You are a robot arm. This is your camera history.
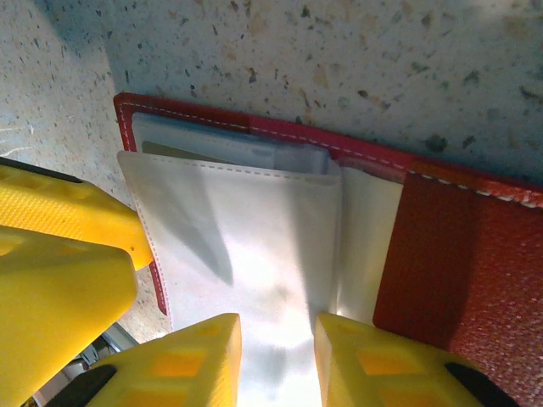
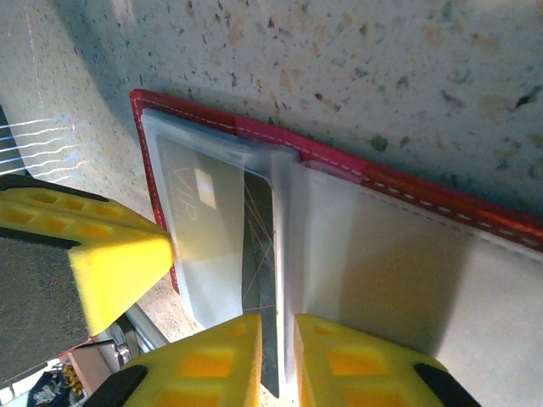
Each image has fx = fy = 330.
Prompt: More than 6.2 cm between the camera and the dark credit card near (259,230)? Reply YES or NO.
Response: YES

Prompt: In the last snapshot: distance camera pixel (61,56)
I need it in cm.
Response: 19.2 cm, roughly.

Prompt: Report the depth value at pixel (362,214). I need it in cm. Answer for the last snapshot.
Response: Roughly 6.7 cm.

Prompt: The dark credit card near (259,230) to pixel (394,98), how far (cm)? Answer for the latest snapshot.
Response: roughly 4.5 cm

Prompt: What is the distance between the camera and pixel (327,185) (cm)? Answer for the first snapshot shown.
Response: 7.3 cm, roughly.

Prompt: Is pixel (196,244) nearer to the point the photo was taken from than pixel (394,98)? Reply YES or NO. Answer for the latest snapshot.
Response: NO

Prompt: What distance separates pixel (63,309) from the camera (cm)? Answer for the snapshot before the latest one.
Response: 7.1 cm from the camera.

